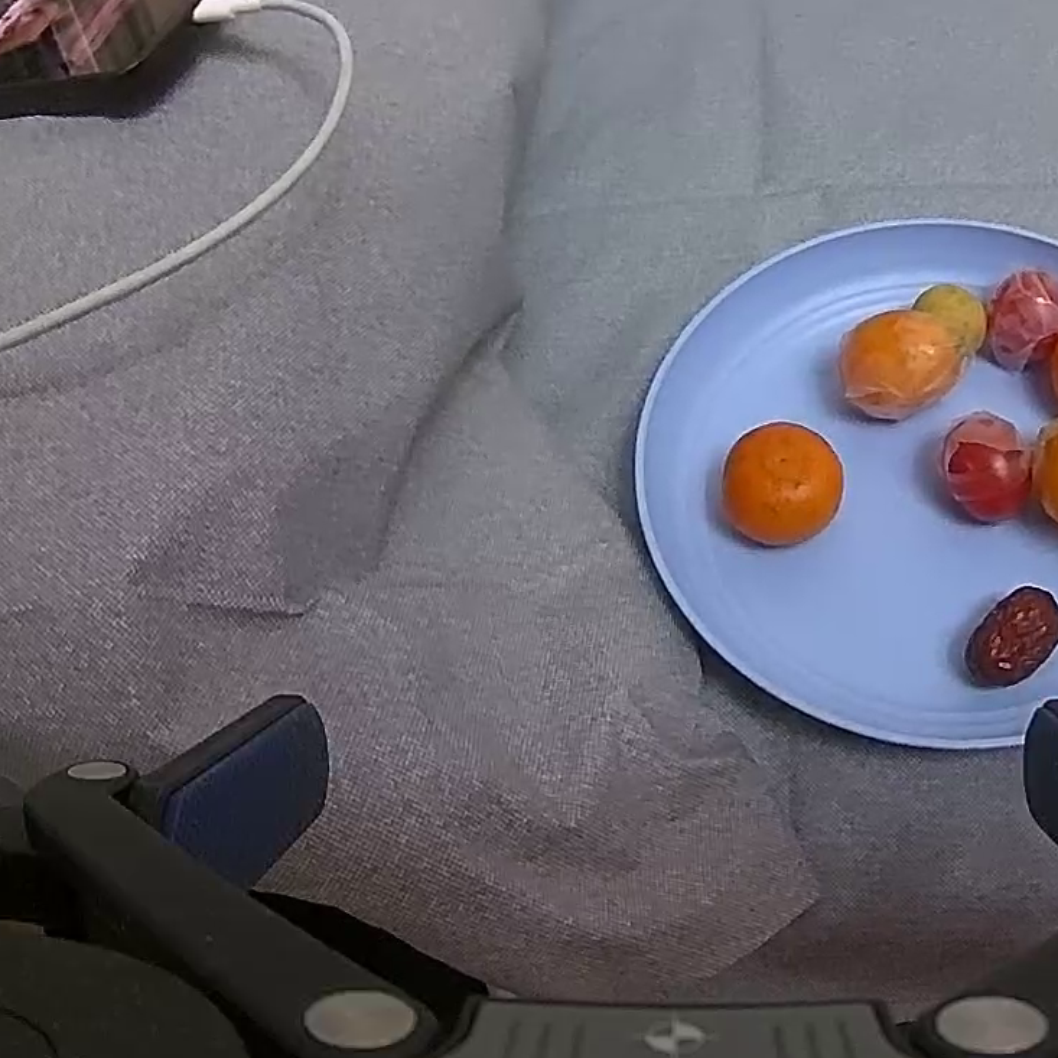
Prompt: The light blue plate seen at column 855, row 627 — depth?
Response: 0.317m

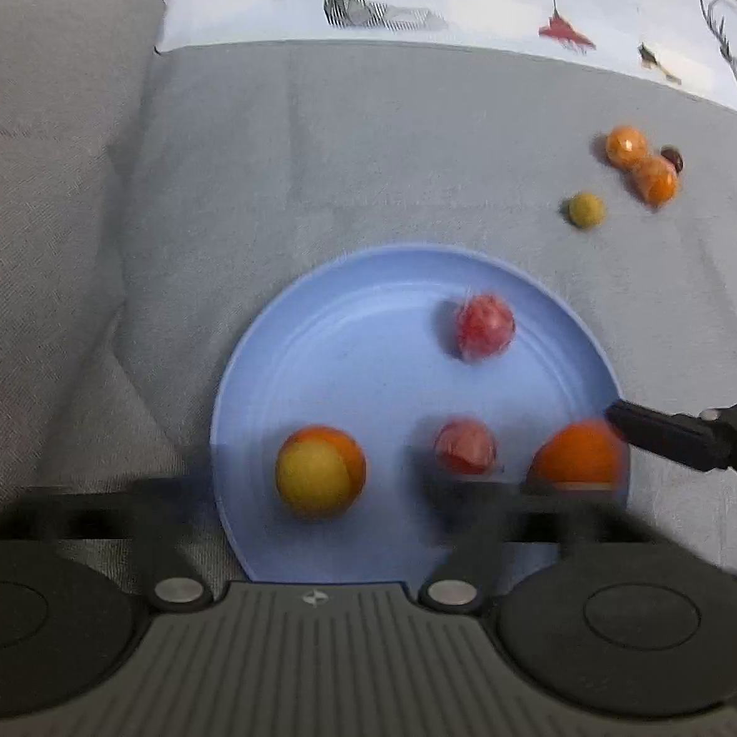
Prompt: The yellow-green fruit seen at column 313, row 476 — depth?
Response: 0.175m

